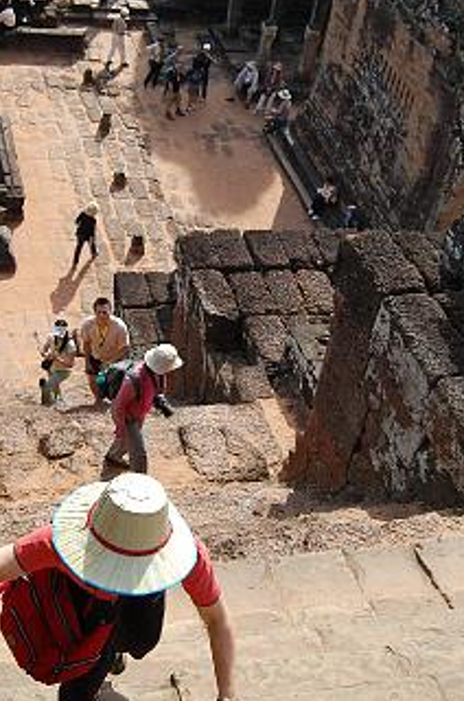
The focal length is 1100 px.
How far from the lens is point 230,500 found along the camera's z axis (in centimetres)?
681

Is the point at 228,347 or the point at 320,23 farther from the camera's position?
the point at 320,23

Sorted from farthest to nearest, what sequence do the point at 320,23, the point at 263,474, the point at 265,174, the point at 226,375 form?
the point at 320,23 → the point at 265,174 → the point at 226,375 → the point at 263,474

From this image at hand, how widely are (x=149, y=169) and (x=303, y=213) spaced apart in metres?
2.27

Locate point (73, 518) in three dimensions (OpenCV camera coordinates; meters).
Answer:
(-0.45, 0.47, 3.12)

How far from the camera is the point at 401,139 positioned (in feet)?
42.6

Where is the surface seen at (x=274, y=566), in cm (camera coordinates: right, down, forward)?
(18, 90, 465)

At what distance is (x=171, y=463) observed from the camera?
25.3 feet

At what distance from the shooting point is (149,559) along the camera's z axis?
3.03m

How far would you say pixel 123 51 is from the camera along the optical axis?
18.2 m

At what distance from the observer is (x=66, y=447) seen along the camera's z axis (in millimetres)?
7489

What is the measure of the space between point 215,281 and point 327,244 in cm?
130

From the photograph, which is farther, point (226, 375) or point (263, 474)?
point (226, 375)

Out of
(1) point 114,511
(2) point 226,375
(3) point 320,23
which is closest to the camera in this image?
(1) point 114,511

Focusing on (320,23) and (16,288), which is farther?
(320,23)

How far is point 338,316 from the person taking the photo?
6.69 meters

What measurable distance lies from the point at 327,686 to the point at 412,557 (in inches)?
53.2

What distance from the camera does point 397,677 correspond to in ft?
11.6

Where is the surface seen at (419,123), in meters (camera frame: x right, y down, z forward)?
(2.15, -2.60, 12.59)

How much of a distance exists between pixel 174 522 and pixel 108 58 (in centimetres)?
1593

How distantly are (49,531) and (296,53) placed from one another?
56.5ft

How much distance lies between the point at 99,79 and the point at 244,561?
45.1 feet

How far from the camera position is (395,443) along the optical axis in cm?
618
